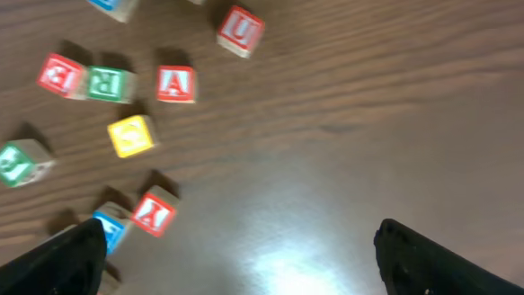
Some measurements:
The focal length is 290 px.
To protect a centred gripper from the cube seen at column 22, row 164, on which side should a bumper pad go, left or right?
Left.
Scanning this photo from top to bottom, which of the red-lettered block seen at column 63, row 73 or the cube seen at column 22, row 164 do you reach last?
The cube.
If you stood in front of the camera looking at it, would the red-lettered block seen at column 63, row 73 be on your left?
No.
